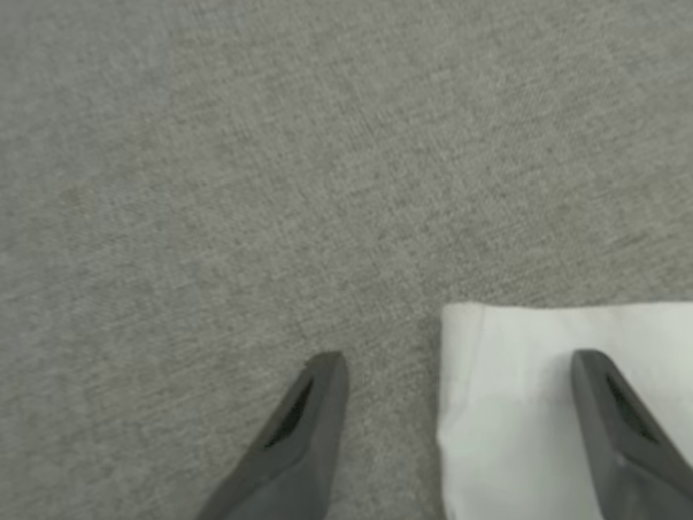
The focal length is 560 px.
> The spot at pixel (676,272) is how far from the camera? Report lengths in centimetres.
Roughly 10.7 centimetres.
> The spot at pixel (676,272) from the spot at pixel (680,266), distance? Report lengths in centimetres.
Close to 0.2 centimetres.
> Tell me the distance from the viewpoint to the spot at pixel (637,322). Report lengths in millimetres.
The spot at pixel (637,322) sits about 103 millimetres away.
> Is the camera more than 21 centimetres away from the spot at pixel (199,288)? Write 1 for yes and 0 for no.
0
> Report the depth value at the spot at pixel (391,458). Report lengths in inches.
I'd estimate 3.8 inches.
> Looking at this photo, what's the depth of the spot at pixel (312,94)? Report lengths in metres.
I'd say 0.130 metres.
